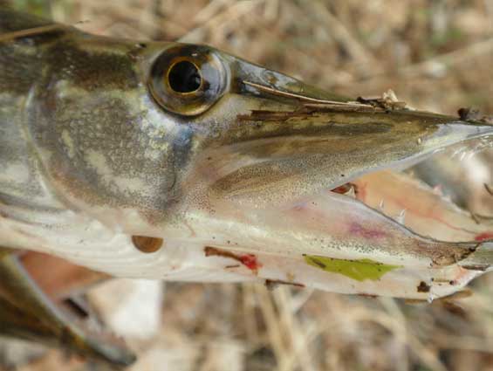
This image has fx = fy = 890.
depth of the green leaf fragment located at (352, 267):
0.194 m
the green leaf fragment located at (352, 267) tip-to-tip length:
0.021 m
